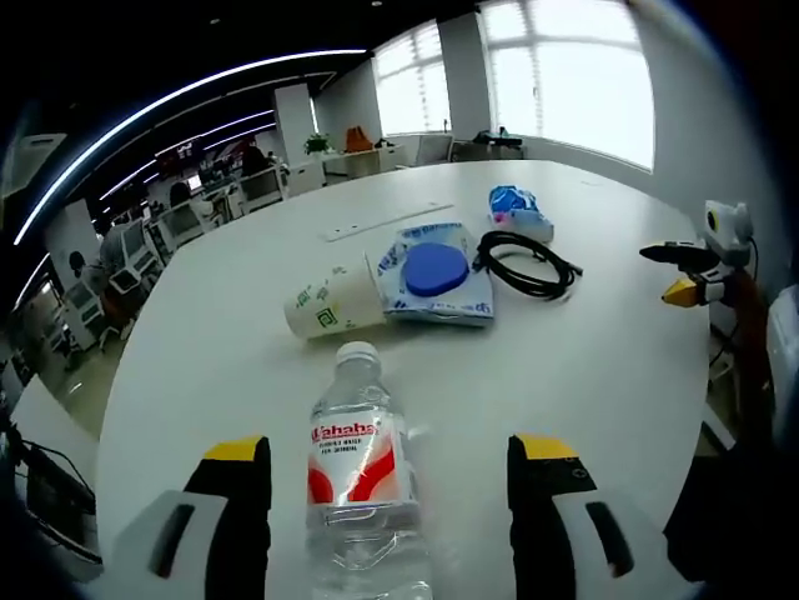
Hey, how wide's the white paper cup located at (342, 303) in cm?
4.9
From where this photo was taken, how far away is the white paper cup located at (342, 303) in cm?
22.2
